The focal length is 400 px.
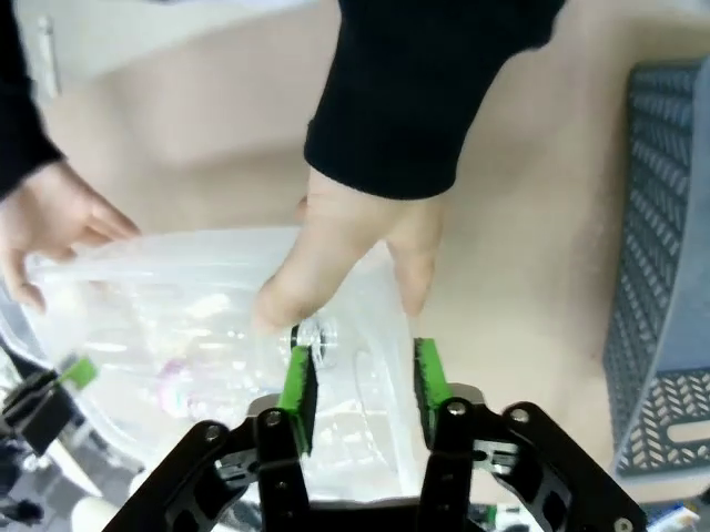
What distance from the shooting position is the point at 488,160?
0.924ft

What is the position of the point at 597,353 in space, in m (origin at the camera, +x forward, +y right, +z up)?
(0.329, 0.223, -0.075)

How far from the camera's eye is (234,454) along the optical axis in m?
0.101

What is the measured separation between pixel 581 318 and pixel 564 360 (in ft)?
0.162

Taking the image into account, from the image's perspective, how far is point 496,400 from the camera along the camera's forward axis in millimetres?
386

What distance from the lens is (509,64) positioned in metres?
0.243

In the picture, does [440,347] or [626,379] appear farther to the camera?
[440,347]

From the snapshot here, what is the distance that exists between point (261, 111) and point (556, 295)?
0.293 metres

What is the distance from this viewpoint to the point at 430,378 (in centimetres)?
13.1

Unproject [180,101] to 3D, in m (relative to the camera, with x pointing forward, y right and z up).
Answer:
(0.323, -0.166, 0.159)

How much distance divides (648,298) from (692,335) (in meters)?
0.159

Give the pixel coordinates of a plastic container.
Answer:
(166, 249)

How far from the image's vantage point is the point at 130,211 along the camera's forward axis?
1.331 ft

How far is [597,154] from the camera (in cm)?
25.3

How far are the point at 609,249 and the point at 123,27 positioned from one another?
499mm

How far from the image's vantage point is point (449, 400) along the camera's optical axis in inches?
4.62

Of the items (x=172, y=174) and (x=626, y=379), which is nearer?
(x=626, y=379)

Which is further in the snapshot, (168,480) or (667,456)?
(667,456)
